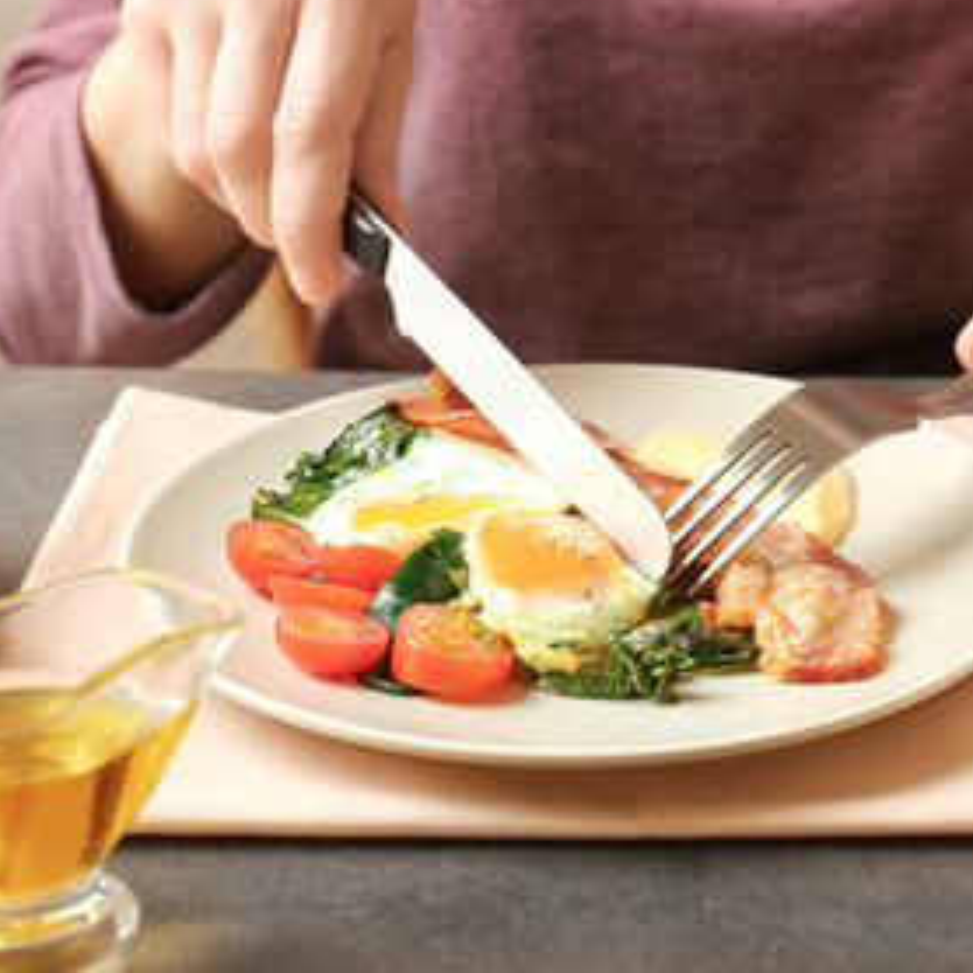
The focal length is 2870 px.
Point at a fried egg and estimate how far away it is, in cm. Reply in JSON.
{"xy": [432, 495], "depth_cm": 83.5}
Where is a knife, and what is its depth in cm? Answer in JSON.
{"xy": [505, 390], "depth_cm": 82.5}
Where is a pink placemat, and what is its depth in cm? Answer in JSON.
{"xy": [691, 799], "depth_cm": 71.9}
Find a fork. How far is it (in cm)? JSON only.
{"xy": [824, 446], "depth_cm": 81.8}
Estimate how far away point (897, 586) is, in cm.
81.9
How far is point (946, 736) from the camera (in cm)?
74.5
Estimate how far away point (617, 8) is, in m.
1.099
